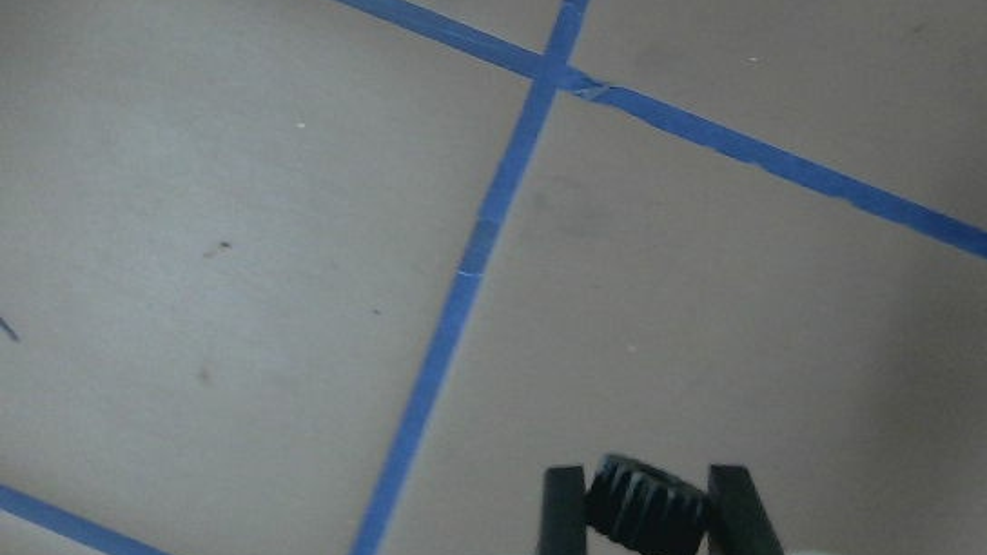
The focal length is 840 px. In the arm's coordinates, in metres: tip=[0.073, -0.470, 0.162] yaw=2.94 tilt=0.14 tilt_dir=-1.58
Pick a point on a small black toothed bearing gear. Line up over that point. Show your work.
Small black toothed bearing gear: at (648, 506)
Where the gripper would land: (646, 519)
Offset right in the image ≈ 0.001 m
Offset up in the image ≈ 0.007 m
Image right, in the arm's axes = (cos(yaw), sin(yaw)) = (cos(2.94), sin(2.94)) = (-0.980, 0.200)
Image up, in the arm's axes = (-sin(yaw), cos(yaw)) = (-0.200, -0.980)
Move = offset right × image right + offset up × image up = 0.001 × (-0.980, 0.200) + 0.007 × (-0.200, -0.980) = (-0.002, -0.007) m
New position = tip + move = (0.073, -0.470) + (-0.002, -0.007) = (0.071, -0.477) m
Length of the move = √((-0.002)² + (-0.007)²) = 0.007 m
Already lined up (within 0.02 m)? 0.007 < 0.02, so yes
